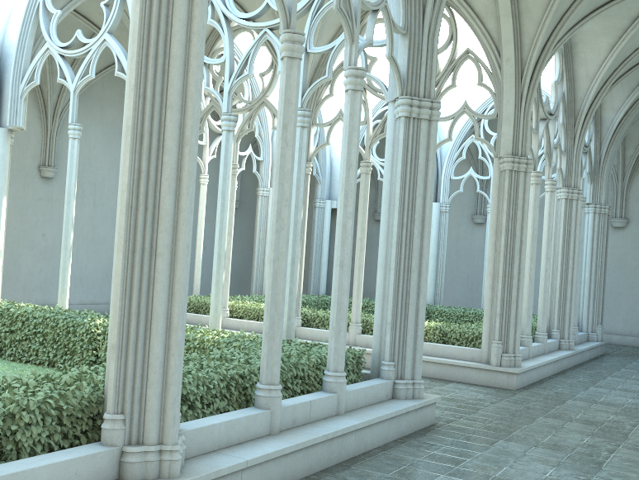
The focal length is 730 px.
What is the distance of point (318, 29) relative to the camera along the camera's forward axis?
48.1 ft

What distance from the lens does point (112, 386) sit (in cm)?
501

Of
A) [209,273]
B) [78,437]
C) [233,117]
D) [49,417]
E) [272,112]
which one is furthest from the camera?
[209,273]

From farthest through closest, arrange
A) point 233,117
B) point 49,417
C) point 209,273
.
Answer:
point 209,273 → point 233,117 → point 49,417

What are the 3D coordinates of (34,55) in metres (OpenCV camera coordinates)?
(-5.32, -3.44, 13.50)

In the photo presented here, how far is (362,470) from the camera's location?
698cm

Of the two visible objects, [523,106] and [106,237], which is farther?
[106,237]

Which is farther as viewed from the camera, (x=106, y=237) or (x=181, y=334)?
(x=106, y=237)

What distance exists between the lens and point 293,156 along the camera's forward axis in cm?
678

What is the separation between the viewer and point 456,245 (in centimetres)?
2698

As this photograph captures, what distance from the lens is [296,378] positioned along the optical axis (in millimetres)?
8123

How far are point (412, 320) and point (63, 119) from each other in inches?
557

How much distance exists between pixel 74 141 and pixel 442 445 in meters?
8.08

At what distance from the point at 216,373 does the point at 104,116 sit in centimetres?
1644

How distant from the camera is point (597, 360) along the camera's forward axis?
1861 cm

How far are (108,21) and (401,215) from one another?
6347mm

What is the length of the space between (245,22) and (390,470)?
6690 mm

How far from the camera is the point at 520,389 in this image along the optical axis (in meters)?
12.9

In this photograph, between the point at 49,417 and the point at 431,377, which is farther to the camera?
the point at 431,377

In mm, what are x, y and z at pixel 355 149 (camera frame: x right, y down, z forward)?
(381, -970, 7876)

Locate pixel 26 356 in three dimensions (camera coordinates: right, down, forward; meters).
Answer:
(-4.55, 1.80, 11.11)

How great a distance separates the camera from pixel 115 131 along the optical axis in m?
21.8

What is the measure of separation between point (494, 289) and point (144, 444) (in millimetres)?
9224
